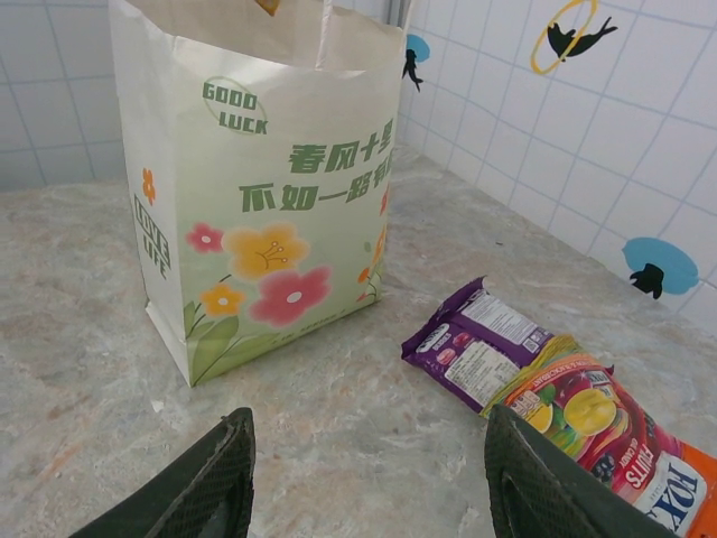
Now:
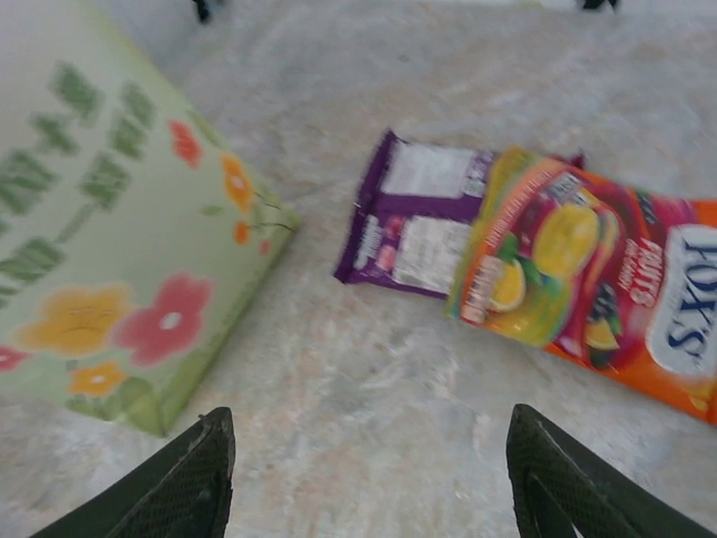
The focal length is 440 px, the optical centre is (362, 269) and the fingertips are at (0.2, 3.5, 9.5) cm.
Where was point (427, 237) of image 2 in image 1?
[484, 358]
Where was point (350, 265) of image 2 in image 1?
[414, 347]
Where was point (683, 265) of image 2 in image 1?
[667, 478]
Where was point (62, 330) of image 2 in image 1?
[255, 249]
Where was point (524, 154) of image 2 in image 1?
[576, 343]
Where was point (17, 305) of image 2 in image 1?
[262, 214]
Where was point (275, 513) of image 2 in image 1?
[264, 496]
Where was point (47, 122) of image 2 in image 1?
[373, 139]
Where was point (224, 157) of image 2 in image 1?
[385, 224]
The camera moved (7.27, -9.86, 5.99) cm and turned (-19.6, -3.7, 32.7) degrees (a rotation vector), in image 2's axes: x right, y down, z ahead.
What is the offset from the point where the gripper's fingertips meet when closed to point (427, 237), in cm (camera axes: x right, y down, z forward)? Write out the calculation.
In image 1: (484, 358)
Lens distortion: small
Corrected for the turn = (484, 358) rotated by (19.6, 3.7, -32.7) degrees = (503, 122)
Shift in y = 122 − 237 = -115 px
Pixels from centre = 122 − 269 = -147 px
Depth = (focal length × move down − pixels from centre × move ahead) ÷ shift = (440 × (-9.86) − (-147) × 5.99) ÷ (-115) = (-4338.4 − (-880.53)) ÷ (-115) = -3457.87 ÷ (-115) = 30.1 cm
Right of the camera = (x − centre x) × depth ÷ focal length = (427 − 362) × 30.1 ÷ 440 = 4.4 cm
Down from the camera = (y − centre y) × depth ÷ focal length = (237 − 269) × 30.1 ÷ 440 = -2.2 cm
Offset = (right, down, depth) − fingertips = (4.4, -2.2, 30.1) − (0.2, 3.5, 9.5) = (4.2, -5.7, 20.6) cm
Would closing now pinch that exact spot? no
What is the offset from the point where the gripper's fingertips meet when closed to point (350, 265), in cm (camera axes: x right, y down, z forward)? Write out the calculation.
In image 1: (414, 347)
Lens distortion: small
Corrected for the turn = (414, 347) rotated by (19.6, 3.7, -32.7) degrees = (435, 153)
Shift in y = 153 − 265 = -112 px
Pixels from centre = 153 − 269 = -116 px
Depth = (focal length × move down − pixels from centre × move ahead) ÷ shift = (440 × (-9.86) − (-116) × 5.99) ÷ (-112) = (-4338.4 − (-694.84)) ÷ (-112) = -3643.56 ÷ (-112) = 32.5 cm
Right of the camera = (x − centre x) × depth ÷ focal length = (350 − 362) × 32.5 ÷ 440 = -0.9 cm
Down from the camera = (y − centre y) × depth ÷ focal length = (265 − 269) × 32.5 ÷ 440 = -0.3 cm
Offset = (right, down, depth) − fingertips = (-0.9, -0.3, 32.5) − (0.2, 3.5, 9.5) = (-1.1, -3.8, 23.0) cm
Would closing now pinch that exact spot? no
